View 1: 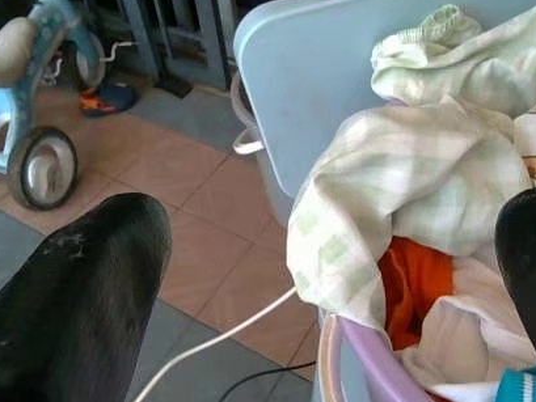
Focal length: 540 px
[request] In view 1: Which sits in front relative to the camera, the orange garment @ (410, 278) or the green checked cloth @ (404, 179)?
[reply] the green checked cloth
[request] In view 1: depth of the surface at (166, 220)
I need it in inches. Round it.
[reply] 4 inches
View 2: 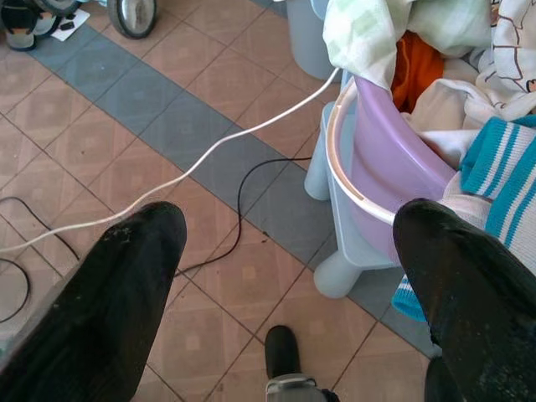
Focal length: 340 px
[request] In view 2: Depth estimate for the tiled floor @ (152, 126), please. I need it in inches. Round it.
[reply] 38 inches
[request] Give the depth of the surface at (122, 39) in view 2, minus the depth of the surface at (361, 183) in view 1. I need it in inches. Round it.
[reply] 31 inches
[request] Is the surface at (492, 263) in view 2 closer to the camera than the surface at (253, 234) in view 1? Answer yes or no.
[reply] yes
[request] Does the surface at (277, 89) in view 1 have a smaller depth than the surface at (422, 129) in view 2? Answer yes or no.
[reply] no
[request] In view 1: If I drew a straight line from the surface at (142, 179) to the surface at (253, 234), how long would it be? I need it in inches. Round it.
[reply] 11 inches
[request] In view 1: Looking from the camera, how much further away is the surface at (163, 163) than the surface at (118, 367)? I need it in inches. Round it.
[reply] 44 inches
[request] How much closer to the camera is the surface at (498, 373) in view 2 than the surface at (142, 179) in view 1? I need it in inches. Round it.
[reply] 43 inches
